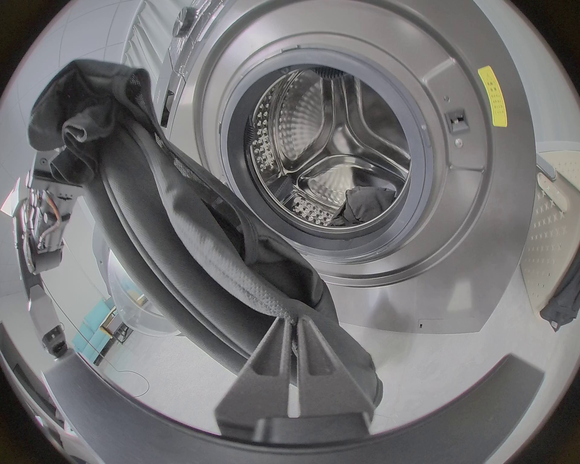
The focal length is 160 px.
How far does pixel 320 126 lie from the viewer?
0.396 metres

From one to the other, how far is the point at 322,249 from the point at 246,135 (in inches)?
10.47

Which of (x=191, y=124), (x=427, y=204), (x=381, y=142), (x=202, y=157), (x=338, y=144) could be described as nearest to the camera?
(x=427, y=204)

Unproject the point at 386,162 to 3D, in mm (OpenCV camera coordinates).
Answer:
(263, -190, 368)

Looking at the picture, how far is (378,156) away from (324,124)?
17.4 cm

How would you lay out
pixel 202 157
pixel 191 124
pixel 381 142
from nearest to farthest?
pixel 191 124 < pixel 202 157 < pixel 381 142

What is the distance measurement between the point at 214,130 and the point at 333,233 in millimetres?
309

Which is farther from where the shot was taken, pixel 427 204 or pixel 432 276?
pixel 432 276

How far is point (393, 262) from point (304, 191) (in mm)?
432

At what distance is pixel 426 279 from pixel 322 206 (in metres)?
0.417

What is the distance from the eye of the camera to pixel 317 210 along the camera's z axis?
55.1 centimetres

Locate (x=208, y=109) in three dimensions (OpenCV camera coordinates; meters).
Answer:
(-0.140, -0.210, 0.208)

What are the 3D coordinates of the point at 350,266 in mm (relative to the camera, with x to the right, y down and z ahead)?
(114, 66, 283)

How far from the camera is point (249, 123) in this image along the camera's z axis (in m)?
0.251

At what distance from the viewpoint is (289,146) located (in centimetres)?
49.3

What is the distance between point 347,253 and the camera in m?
0.262

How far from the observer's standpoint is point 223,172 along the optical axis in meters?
0.288

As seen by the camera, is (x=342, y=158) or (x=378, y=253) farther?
(x=342, y=158)

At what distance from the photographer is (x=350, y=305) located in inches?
13.91

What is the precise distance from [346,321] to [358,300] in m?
0.157

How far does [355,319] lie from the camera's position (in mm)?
391

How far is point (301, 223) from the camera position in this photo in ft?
1.181

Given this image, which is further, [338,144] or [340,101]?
[338,144]
